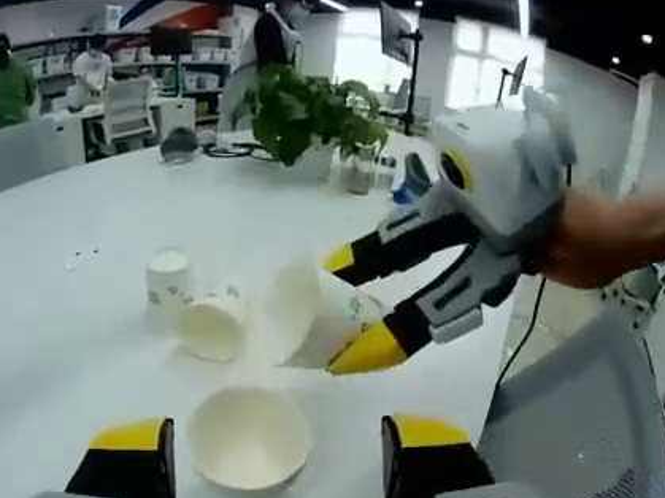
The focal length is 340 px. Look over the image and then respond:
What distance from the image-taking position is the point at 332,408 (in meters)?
0.311

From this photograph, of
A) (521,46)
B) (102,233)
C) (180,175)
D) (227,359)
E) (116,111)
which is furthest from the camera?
(521,46)

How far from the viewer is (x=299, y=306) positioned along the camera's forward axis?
20.6 cm

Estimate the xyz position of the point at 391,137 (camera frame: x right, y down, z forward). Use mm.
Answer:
(353, -641, 1857)

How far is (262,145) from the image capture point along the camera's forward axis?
0.839m

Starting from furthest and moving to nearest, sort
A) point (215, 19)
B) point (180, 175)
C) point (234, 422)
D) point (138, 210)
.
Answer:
point (215, 19) → point (180, 175) → point (138, 210) → point (234, 422)

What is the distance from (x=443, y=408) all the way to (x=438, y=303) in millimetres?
207

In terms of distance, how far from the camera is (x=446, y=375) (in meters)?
0.371

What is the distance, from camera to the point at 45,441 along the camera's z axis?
0.186m

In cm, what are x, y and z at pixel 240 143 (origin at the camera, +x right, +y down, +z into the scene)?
(-32.4, -38.8, 115.1)

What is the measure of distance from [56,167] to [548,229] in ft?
3.908

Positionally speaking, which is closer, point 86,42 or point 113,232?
point 113,232

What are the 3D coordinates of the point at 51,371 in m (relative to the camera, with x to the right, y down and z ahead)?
(-0.302, 0.135, 0.254)

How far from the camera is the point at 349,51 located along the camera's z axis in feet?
17.514

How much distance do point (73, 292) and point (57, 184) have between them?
0.577 meters

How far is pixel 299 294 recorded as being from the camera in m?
0.211

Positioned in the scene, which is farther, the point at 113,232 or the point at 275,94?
the point at 275,94

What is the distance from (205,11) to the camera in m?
4.778

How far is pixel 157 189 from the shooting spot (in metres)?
0.723

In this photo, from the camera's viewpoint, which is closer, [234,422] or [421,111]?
[234,422]

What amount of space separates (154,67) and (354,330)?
5779 millimetres

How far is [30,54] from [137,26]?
197.0 centimetres

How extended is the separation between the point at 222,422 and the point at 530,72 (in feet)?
19.139
